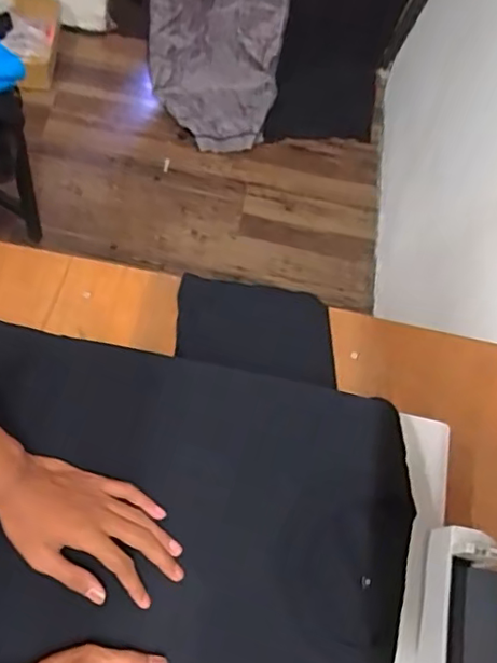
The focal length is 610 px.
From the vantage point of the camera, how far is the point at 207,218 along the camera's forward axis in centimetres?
184.0

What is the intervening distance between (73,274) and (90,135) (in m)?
1.262

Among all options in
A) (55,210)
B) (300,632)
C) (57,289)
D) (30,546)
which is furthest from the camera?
(55,210)

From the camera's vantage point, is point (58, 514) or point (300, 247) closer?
point (58, 514)

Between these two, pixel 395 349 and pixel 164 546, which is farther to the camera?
pixel 395 349

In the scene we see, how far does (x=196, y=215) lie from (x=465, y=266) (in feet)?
2.406

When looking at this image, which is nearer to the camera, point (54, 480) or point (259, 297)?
point (54, 480)

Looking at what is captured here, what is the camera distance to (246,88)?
6.539ft

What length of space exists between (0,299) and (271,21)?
150.8cm

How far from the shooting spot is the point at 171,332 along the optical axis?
0.761 m

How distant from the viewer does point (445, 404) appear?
810 mm

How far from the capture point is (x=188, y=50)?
1.908m

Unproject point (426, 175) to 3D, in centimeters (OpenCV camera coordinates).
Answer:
(46.7, -42.3, 193.8)

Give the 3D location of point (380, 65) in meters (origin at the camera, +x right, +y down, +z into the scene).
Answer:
(0.419, -0.917, 2.431)

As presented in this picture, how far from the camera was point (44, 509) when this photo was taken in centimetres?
49.2

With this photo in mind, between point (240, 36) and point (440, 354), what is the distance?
58.76 inches

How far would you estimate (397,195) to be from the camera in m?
1.989

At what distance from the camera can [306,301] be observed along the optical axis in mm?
836

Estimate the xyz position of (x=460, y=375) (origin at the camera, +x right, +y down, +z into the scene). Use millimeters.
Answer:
(248, 62, 825)

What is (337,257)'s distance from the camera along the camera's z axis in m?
1.893

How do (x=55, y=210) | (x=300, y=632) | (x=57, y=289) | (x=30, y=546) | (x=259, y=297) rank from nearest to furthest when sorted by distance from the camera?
(x=30, y=546), (x=300, y=632), (x=57, y=289), (x=259, y=297), (x=55, y=210)

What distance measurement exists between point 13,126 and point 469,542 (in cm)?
101.3

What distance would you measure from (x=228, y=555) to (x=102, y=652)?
0.160 m
